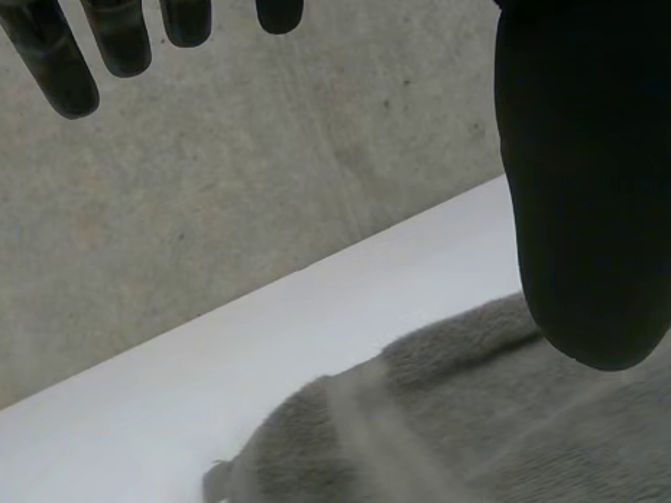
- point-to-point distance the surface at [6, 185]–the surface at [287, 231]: 33 centimeters.
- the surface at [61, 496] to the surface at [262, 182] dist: 42 centimeters.
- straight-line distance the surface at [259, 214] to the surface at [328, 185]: 10 centimeters.
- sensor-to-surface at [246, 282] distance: 71 centimeters.
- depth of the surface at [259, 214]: 71 centimeters.
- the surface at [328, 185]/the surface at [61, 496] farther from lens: The surface at [328, 185].
